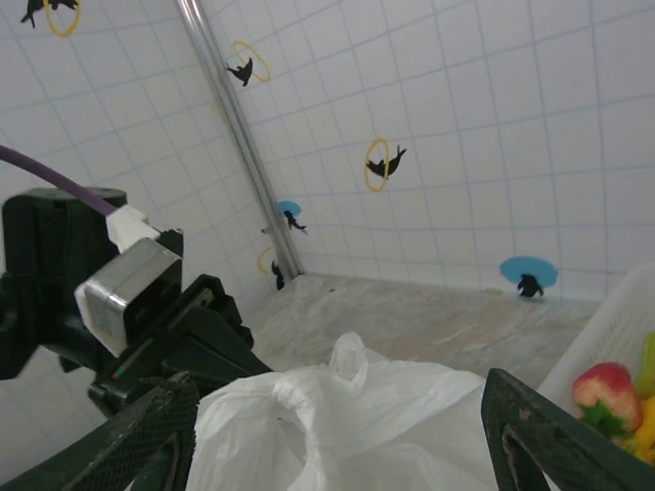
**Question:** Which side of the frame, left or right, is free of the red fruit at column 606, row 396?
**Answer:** Left.

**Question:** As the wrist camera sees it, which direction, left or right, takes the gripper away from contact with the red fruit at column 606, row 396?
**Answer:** Left.

